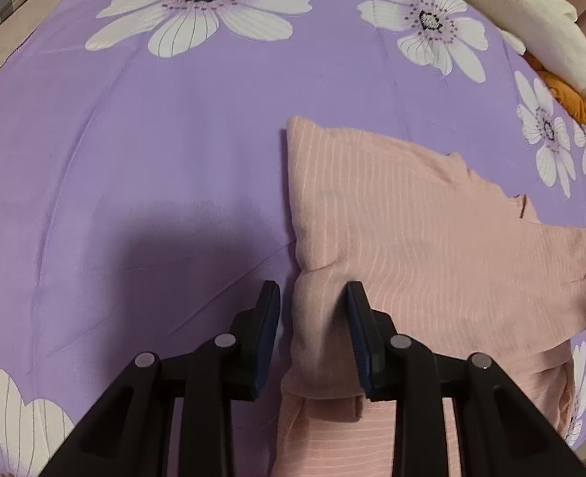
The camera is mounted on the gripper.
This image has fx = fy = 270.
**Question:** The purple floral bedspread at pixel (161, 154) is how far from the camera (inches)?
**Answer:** That's 5.4 in.

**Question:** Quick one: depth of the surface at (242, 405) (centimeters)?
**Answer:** 11.0 cm, roughly.

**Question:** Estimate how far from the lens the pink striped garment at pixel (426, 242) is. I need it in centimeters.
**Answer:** 16.6 cm, roughly.

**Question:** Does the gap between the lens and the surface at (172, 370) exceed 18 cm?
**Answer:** Nope

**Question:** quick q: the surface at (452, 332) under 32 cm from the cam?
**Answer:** Yep

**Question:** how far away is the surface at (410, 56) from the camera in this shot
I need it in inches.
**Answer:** Around 9.9 in.

